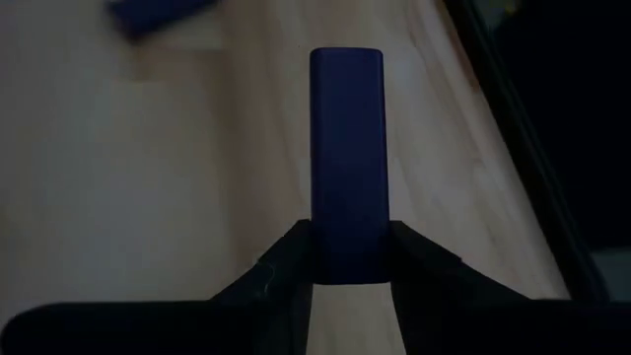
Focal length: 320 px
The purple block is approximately 0.023 m in width.
